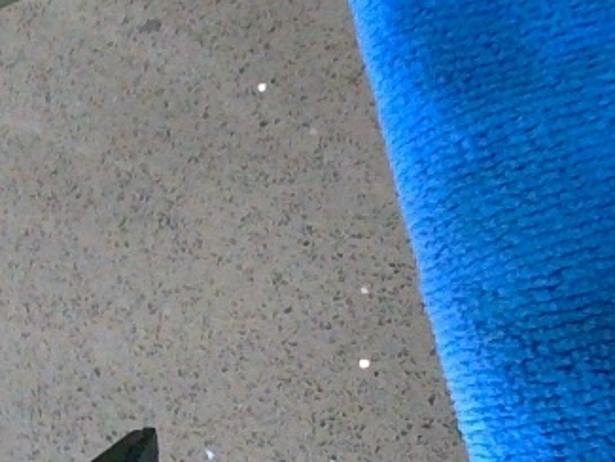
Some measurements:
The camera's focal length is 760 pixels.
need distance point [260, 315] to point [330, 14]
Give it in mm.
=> Approximately 138 millimetres.
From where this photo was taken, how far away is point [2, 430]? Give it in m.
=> Point [2, 430] sits about 0.392 metres away.
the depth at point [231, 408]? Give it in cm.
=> 33.4 centimetres.
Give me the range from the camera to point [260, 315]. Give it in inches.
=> It's roughly 13.2 inches from the lens.
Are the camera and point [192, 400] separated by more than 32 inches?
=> no
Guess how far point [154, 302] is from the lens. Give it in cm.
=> Roughly 36.3 centimetres.
